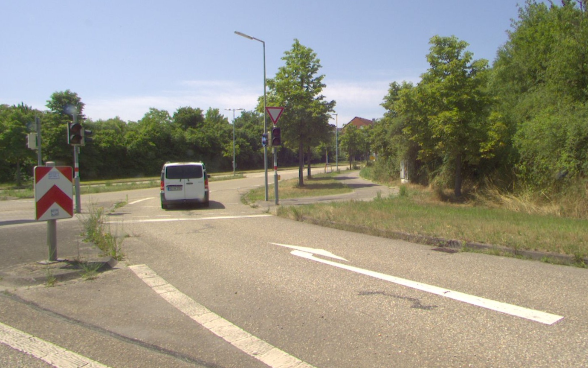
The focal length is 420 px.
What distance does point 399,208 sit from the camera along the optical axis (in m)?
13.1

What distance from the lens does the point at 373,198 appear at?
61.6ft

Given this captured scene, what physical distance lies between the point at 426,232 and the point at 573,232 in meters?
2.88

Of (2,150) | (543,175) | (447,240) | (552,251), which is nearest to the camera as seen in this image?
(552,251)

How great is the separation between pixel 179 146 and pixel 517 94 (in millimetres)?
55087

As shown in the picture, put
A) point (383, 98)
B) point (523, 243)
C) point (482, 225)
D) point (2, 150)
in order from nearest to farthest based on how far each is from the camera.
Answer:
point (523, 243) < point (482, 225) < point (383, 98) < point (2, 150)

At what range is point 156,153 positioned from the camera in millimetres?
66403

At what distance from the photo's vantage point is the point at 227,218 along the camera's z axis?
44.5 ft

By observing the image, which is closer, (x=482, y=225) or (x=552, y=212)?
(x=482, y=225)

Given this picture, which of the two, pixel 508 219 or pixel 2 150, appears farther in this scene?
pixel 2 150

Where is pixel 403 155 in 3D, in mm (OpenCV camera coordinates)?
(6196, -1563, 23129)

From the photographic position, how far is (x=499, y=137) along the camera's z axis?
1458 centimetres

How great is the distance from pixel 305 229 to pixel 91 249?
4.99 metres

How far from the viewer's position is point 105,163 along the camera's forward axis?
5893 cm

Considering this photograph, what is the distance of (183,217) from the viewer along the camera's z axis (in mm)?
14098

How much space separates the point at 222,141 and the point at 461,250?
229 feet

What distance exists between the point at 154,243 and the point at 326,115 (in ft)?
72.2

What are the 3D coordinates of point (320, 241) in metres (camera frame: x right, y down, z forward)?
(0.58, 1.17, 8.83)

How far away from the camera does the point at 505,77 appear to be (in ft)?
73.3

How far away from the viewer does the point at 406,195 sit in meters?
17.8

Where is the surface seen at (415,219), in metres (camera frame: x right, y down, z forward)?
(3.17, 0.89, 10.71)

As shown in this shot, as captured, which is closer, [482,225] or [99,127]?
[482,225]

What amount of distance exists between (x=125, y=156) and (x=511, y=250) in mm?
61167
